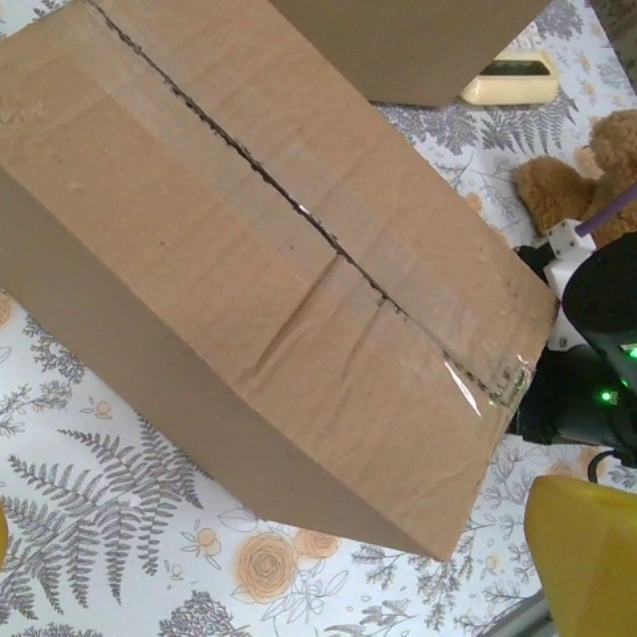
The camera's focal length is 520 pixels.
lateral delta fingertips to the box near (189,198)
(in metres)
left by 0.024 meters

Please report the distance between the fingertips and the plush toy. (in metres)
roughly 0.439 meters

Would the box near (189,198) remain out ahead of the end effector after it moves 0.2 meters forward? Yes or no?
no

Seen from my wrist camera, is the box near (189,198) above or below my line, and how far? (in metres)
up by 0.031 meters

